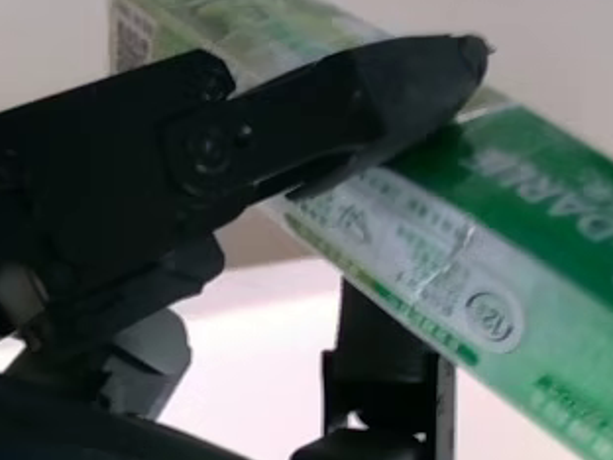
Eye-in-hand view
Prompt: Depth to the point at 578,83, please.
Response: About 0.841 m

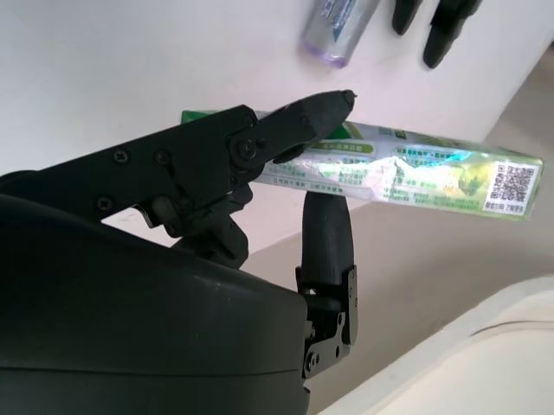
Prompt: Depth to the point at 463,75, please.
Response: About 0.514 m

